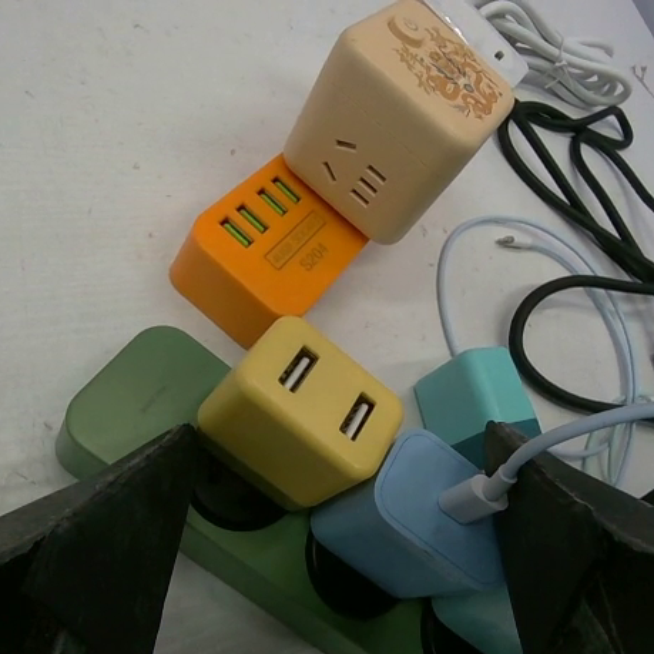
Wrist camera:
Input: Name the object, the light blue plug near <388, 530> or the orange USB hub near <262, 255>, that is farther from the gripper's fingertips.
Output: the orange USB hub
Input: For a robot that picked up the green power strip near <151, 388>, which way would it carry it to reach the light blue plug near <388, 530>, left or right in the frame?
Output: right
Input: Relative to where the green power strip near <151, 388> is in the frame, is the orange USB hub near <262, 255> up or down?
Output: up
